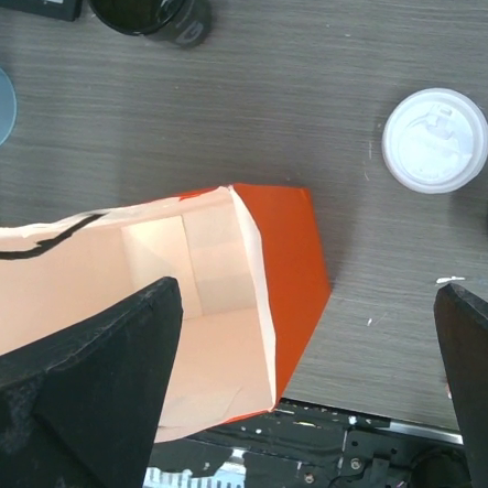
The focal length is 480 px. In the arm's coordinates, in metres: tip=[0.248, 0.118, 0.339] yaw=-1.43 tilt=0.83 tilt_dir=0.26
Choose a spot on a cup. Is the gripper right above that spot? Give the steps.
Cup: pixel (148, 0)
Where the gripper would land: (356, 229)
Error right in the picture: about -0.188 m
Error up in the picture: about 0.212 m
Picture right, in the arm's axes = (cos(yaw), sin(yaw)) = (cos(-1.43), sin(-1.43)) = (0.140, -0.990)
Picture up, in the arm's axes = (-sin(yaw), cos(yaw)) = (0.990, 0.140)
Move = error right * picture right + error up * picture up = -0.188 * (0.140, -0.990) + 0.212 * (0.990, 0.140) = (0.184, 0.216) m
Target = tip + move = (0.248, 0.118) + (0.184, 0.216) = (0.432, 0.334) m
Distance to move = sqrt(0.184^2 + 0.216^2) = 0.284 m
Lined up (within 0.02 m)? 0.284 >= 0.02, so no
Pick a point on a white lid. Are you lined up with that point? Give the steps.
White lid: pixel (436, 132)
Where the gripper would land: (356, 229)
Error right in the picture: about 0.073 m
Error up in the picture: about 0.089 m
Picture right, in the arm's axes = (cos(yaw), sin(yaw)) = (cos(-1.43), sin(-1.43)) = (0.140, -0.990)
Picture up, in the arm's axes = (-sin(yaw), cos(yaw)) = (0.990, 0.140)
Move = error right * picture right + error up * picture up = 0.073 * (0.140, -0.990) + 0.089 * (0.990, 0.140) = (0.098, -0.060) m
Target = tip + move = (0.248, 0.118) + (0.098, -0.060) = (0.346, 0.058) m
Distance to move = sqrt(0.098^2 + (-0.060)^2) = 0.115 m
Lined up (within 0.02 m)? 0.115 >= 0.02, so no
